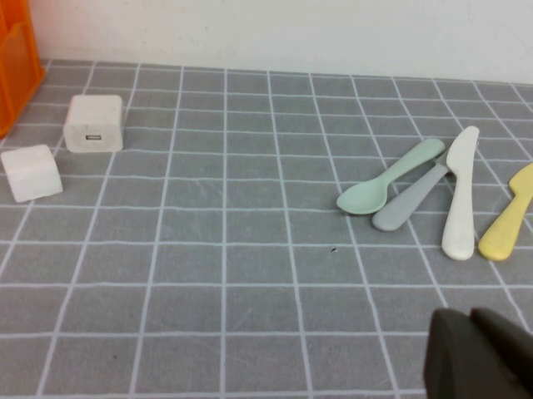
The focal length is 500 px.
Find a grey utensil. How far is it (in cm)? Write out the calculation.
Position in the image: (412, 204)
Endpoints: (404, 189), (418, 205)
Apparent size = √((418 - 404)² + (205 - 189)²) = 21 px
True size ≈ 2.1 cm
Distance from the camera = focal length · true size / apparent size = 500 · 2.1 / 21 = 50.0 cm
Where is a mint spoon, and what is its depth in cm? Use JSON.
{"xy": [375, 187], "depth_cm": 48.3}
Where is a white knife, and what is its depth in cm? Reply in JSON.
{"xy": [460, 195], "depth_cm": 47.9}
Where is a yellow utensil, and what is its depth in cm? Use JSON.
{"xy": [508, 219], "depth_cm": 47.0}
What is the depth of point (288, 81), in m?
0.646
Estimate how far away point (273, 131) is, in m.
0.556
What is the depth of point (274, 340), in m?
0.356
